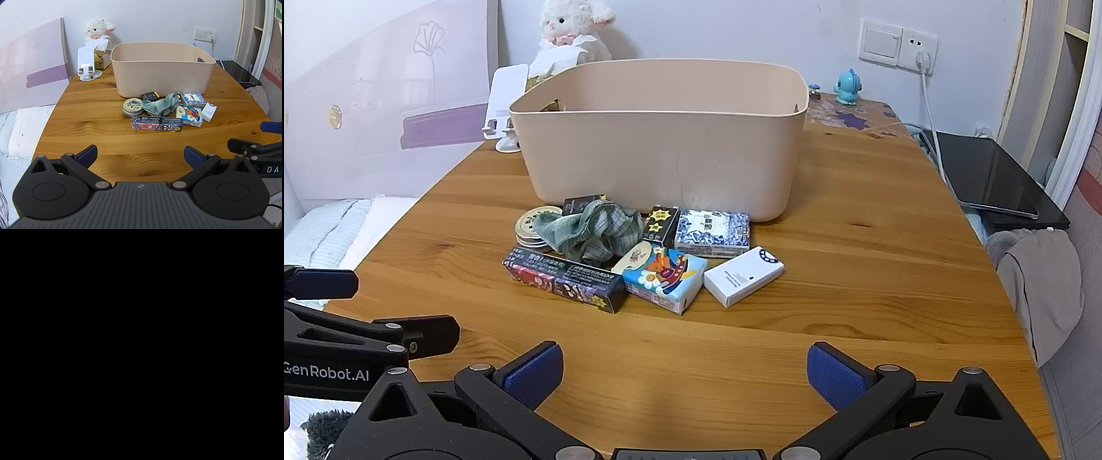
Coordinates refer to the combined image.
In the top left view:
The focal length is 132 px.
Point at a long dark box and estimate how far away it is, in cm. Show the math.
Pixel: (157, 124)
Edge pixels: (131, 122), (183, 125)
Apparent span = sqrt((183 - 131)^2 + (125 - 122)^2) = 52 px
Physical span: about 11.1 cm
Depth = focal length * physical span / apparent span = 132 * 11.1 / 52 = 28.2 cm
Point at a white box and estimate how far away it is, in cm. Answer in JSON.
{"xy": [209, 112], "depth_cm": 31.0}
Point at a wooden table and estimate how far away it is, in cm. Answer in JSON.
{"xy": [88, 109], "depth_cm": 34.7}
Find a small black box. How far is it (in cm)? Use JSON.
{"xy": [150, 96], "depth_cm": 33.0}
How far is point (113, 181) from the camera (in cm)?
20.6
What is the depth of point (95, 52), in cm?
50.6
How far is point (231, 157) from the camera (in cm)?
22.8
